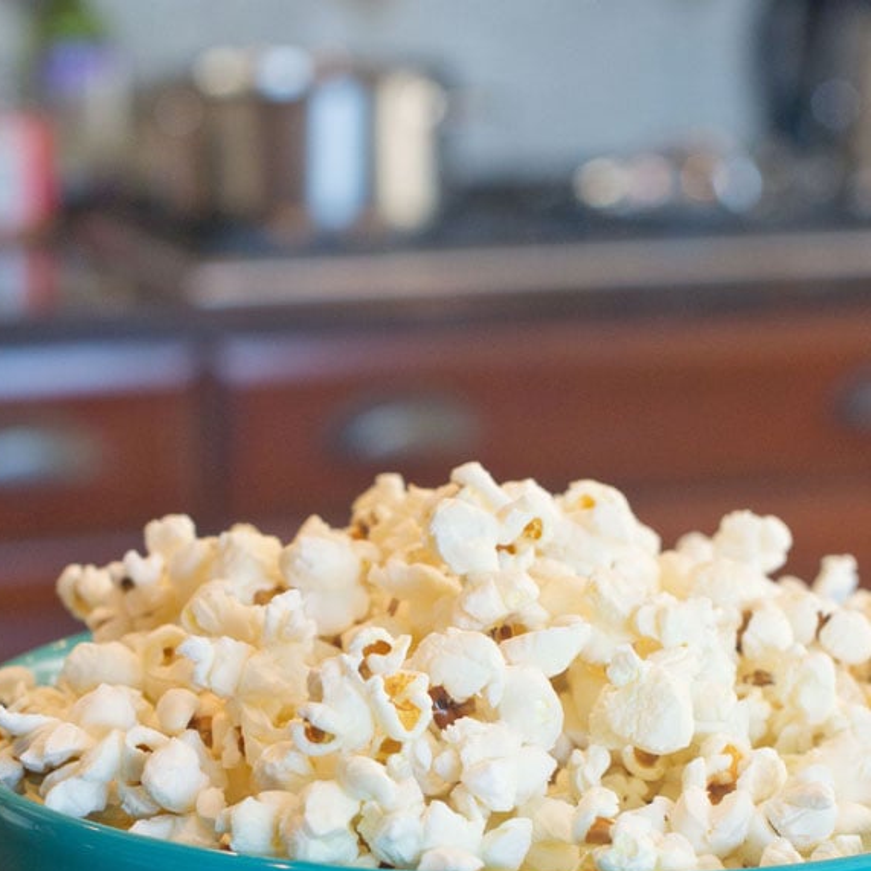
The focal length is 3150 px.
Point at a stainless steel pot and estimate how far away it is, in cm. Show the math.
Location: (296, 142)
Edge pixels: (138, 136), (443, 151)
Size in the image = √((443 − 138)² + (151 − 136)²) = 305 px
True size ≈ 19.4 cm
Depth = focal length × true size / size in the image = 3150 × 19.4 / 305 = 200.4 cm
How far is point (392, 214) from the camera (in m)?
2.03
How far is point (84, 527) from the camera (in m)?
1.85
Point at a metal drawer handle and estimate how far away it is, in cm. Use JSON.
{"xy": [25, 458], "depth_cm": 182.4}
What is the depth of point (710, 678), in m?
0.89
